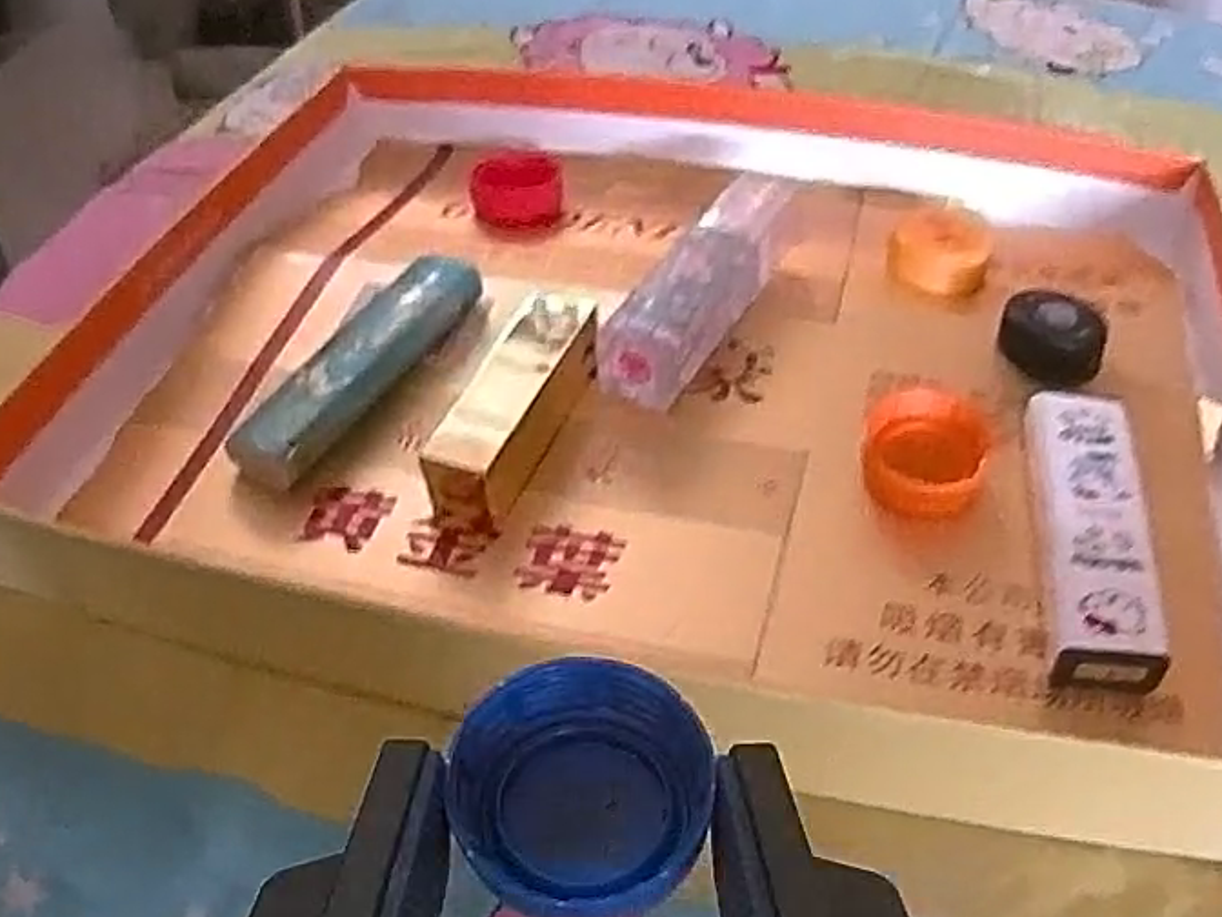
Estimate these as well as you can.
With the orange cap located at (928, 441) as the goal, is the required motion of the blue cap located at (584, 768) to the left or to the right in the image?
Right.
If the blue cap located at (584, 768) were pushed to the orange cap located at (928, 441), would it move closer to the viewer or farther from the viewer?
Farther.
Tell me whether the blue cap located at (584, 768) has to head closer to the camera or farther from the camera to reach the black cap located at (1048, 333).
Farther.
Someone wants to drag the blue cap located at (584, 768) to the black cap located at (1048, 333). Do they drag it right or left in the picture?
Right.
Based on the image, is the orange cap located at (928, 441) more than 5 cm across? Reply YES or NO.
NO.
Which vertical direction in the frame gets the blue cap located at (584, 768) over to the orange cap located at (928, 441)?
Up.
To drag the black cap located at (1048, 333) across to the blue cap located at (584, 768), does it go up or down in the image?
Down.
